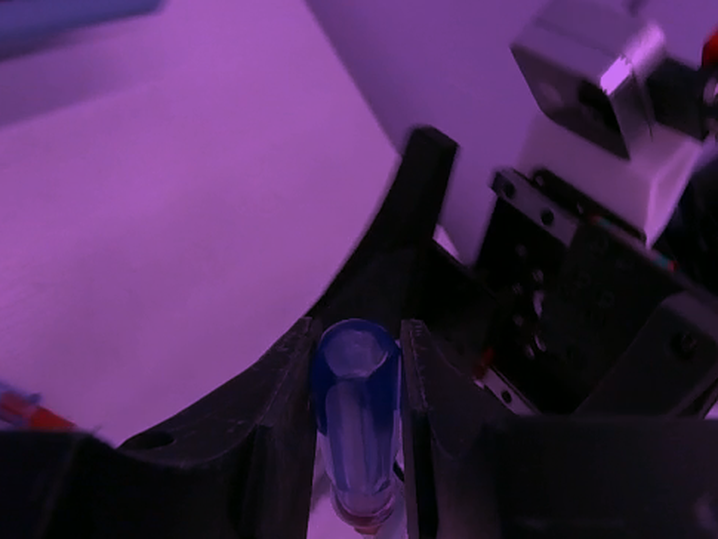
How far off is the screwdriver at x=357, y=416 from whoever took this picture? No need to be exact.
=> It's 12 cm away.
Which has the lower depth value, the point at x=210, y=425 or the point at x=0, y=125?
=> It looks like the point at x=210, y=425 is nearer.
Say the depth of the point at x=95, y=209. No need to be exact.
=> It's about 40 cm away.
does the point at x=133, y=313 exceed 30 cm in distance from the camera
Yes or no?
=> yes
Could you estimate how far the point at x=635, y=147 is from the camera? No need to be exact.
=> 18 cm, roughly.
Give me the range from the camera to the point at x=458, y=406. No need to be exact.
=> 9 cm, roughly.
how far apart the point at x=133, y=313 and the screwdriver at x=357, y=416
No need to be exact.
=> Straight line: 31 cm.
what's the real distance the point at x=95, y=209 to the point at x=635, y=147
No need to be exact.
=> The distance is about 34 cm.
